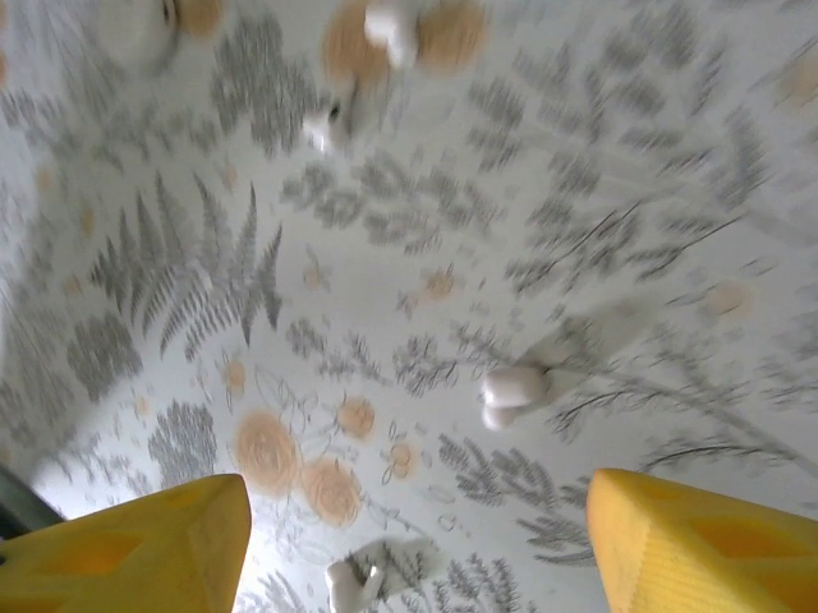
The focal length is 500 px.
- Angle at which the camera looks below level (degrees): 62
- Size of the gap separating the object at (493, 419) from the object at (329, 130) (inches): 4.9
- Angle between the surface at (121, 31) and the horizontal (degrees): 10
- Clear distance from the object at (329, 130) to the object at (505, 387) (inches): 4.5
